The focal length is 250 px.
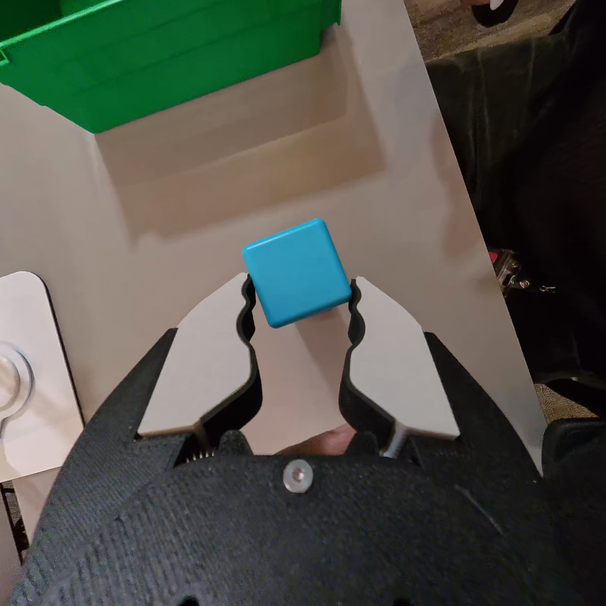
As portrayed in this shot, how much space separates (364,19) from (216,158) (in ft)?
0.675

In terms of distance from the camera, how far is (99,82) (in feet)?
0.750

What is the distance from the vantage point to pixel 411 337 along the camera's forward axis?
0.090 metres

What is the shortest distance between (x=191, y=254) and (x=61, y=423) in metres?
0.243

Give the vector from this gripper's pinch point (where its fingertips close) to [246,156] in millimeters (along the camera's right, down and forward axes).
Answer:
(-59, -147, 127)

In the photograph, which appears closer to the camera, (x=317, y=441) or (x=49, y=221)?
(x=317, y=441)

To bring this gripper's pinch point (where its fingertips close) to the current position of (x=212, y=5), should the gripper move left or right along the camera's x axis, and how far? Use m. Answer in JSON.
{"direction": "left", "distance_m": 0.067}

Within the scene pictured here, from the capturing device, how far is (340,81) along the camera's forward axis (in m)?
0.262

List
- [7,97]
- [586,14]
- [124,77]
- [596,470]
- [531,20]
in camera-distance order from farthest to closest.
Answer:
[531,20]
[7,97]
[586,14]
[124,77]
[596,470]

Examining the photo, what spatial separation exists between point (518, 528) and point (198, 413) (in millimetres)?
70

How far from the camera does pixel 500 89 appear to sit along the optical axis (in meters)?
0.303

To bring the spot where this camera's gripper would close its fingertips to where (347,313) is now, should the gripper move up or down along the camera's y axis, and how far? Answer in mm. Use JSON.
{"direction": "down", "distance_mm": 21}

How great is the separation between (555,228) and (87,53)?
45.4 cm

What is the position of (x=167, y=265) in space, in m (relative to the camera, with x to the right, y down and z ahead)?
(-0.150, -0.042, 0.280)

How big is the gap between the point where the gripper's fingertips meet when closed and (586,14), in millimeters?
441

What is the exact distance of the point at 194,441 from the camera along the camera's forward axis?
0.204 feet

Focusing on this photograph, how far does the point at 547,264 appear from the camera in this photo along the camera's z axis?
284 millimetres

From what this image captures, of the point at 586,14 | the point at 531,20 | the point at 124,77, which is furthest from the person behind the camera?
the point at 531,20

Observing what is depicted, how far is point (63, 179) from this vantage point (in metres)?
0.292

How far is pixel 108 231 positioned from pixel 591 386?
2.082 feet

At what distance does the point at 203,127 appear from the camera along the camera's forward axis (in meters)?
0.276

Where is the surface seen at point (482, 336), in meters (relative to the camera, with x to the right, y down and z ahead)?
(0.176, 0.033, 0.249)

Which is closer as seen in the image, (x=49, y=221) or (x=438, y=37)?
(x=49, y=221)

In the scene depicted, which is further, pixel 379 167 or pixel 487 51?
pixel 487 51

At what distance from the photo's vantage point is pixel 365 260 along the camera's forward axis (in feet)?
0.853

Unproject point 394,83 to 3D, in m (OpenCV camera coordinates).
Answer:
(0.092, -0.222, 0.256)
